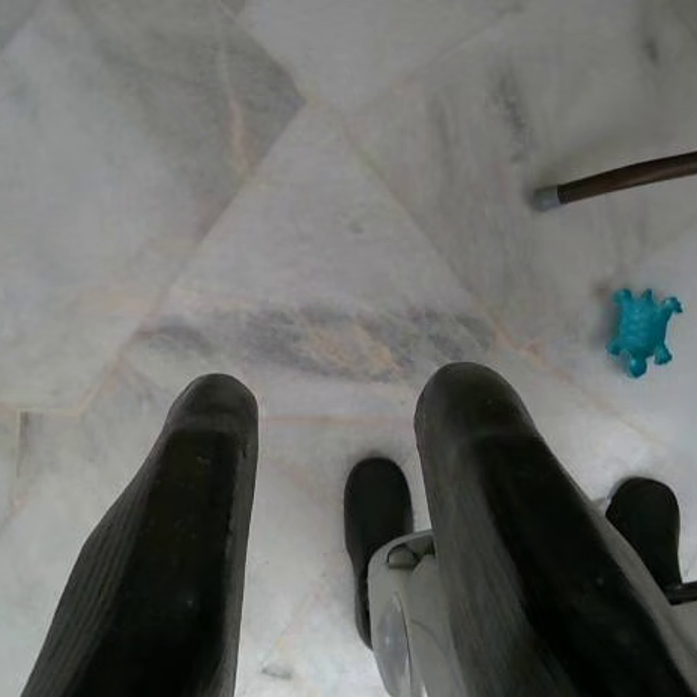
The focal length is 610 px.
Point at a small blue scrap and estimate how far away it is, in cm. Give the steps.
Location: (642, 329)
Edge pixels: (638, 376), (649, 290)
Apparent span = sqrt((649 - 638)**2 + (376 - 290)**2) = 87 px
True span ~ 8.8 cm
Depth = focal length * true span / apparent span = 610 * 8.8 / 87 = 61.7 cm
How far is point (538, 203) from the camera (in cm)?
63.8
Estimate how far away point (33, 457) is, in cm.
64.5
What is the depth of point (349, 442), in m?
0.631
